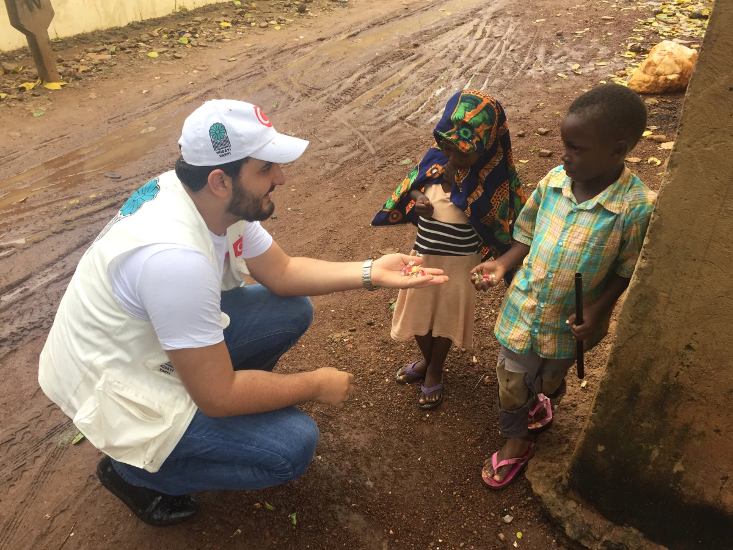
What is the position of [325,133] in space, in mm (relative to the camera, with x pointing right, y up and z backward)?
(-429, 1472, -5949)

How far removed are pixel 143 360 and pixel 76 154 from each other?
14.5ft

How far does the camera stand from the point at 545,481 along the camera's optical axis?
7.84 ft

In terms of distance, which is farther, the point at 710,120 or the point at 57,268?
the point at 57,268

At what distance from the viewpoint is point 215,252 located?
2367 millimetres

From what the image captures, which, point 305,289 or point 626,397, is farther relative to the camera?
point 305,289

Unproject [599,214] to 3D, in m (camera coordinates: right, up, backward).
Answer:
(0.82, 0.21, -2.01)

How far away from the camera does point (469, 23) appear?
8.38 m

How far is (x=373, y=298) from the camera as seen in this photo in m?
3.80

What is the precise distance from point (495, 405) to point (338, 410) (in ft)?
2.69

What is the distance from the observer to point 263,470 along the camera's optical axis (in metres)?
2.32

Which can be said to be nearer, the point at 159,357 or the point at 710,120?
the point at 710,120

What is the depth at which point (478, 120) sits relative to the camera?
2.29m

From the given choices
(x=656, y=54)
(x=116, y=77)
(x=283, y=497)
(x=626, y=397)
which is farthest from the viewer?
(x=116, y=77)

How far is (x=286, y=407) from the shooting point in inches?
94.0

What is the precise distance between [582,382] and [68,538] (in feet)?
8.29

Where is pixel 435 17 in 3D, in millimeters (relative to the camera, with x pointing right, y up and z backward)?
(1057, 3924, -8711)

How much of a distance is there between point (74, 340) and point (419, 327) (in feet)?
4.91

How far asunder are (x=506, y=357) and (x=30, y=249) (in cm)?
386

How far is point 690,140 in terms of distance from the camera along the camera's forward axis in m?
1.61

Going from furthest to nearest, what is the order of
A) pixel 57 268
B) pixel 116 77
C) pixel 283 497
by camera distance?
pixel 116 77
pixel 57 268
pixel 283 497

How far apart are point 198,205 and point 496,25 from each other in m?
7.36

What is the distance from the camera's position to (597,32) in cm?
767
